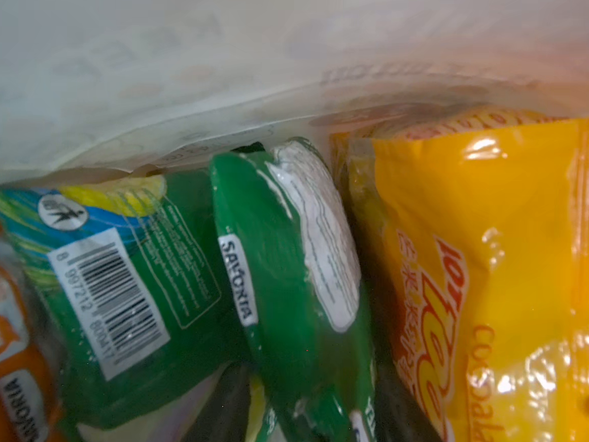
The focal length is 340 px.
Question: Would moving the yellow-orange packet at (531, 230) left or right bring it to the horizontal centre of the image?
Answer: left

Question: Across the image, toward the green packet at (284, 233), which way does the yellow-orange packet at (531, 230) need to go? Left or right?
Answer: left

